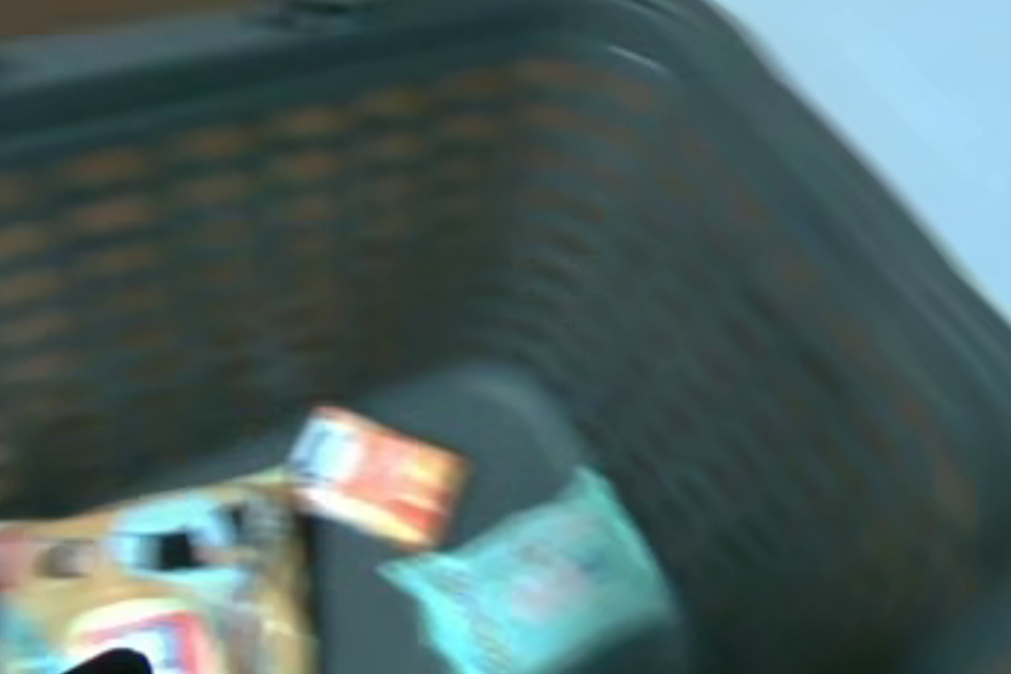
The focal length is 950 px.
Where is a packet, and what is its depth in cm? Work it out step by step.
Location: (550, 588)
Edge pixels: (434, 647), (646, 547)
Apparent size = √((646 − 434)² + (647 − 547)²) = 234 px
True size ≈ 12.1 cm
Depth = focal length × true size ÷ apparent size = 950 × 12.1 ÷ 234 = 49.1 cm
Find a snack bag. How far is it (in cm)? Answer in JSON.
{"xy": [161, 576], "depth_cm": 39.8}
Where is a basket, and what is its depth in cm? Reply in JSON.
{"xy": [59, 251], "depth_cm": 32.6}
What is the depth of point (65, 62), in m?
0.286
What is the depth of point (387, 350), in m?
0.489
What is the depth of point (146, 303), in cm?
36.8
